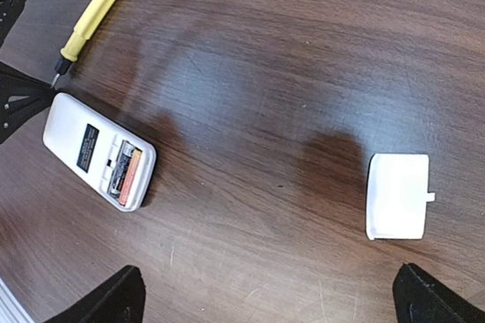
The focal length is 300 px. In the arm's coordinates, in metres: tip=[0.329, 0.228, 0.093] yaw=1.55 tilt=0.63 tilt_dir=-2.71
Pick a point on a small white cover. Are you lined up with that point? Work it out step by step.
Small white cover: at (398, 196)
Where the gripper would land if lowered straight down: (311, 237)
Gap right in the image ≈ 0.052 m
Gap up in the image ≈ 0.024 m
Image right, in the arm's axes = (cos(yaw), sin(yaw)) = (cos(1.55), sin(1.55)) = (0.021, 1.000)
Image up, in the arm's axes = (-sin(yaw), cos(yaw)) = (-1.000, 0.021)
Move = gap right × image right + gap up × image up = 0.052 × (0.021, 1.000) + 0.024 × (-1.000, 0.021) = (-0.023, 0.053) m
Goal = tip + move = (0.329, 0.228) + (-0.023, 0.053) = (0.306, 0.281) m
Length of the move = √((-0.023)² + 0.053²) = 0.058 m
Lined up (within 0.02 m)? 0.058 ≥ 0.02, so no
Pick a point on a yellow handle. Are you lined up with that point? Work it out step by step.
Yellow handle: at (104, 0)
Where the gripper would land if lowered straight down: (311, 237)
Gap right in the image ≈ -0.172 m
Gap up in the image ≈ 0.189 m
Image right, in the arm's axes = (cos(yaw), sin(yaw)) = (cos(1.55), sin(1.55)) = (0.021, 1.000)
Image up, in the arm's axes = (-sin(yaw), cos(yaw)) = (-1.000, 0.021)
Move = gap right × image right + gap up × image up = -0.172 × (0.021, 1.000) + 0.189 × (-1.000, 0.021) = (-0.193, -0.168) m
Goal = tip + move = (0.329, 0.228) + (-0.193, -0.168) = (0.136, 0.060) m
Length of the move = √((-0.193)² + (-0.168)²) = 0.256 m
Lined up (within 0.02 m)? 0.256 ≥ 0.02, so no
